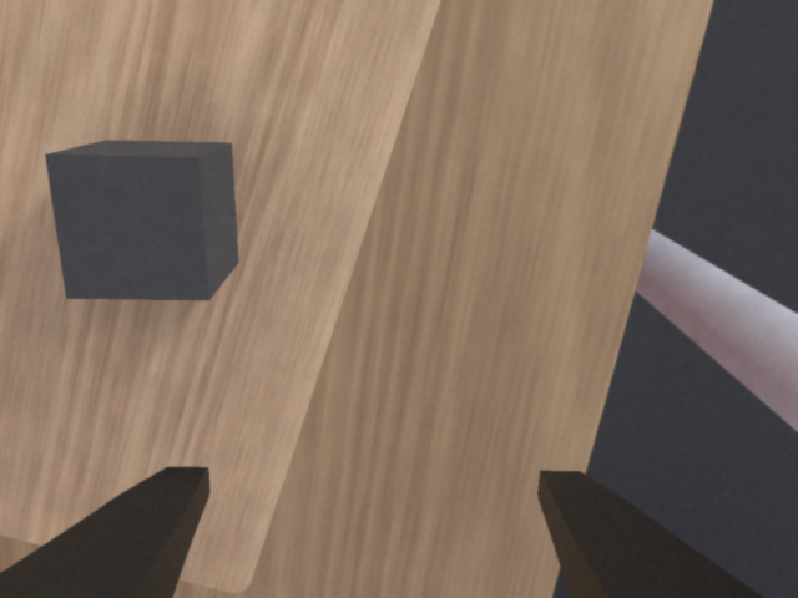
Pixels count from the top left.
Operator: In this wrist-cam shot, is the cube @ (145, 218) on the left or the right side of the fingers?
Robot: Left
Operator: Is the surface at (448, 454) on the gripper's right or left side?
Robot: Right
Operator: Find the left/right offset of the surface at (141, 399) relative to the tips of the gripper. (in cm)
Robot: Left by 10.8 centimeters
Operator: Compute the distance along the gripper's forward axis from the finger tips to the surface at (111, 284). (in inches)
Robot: 4.5 inches
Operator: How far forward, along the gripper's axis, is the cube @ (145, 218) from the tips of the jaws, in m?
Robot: 0.114 meters
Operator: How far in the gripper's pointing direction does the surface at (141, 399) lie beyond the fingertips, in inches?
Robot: 6.5 inches
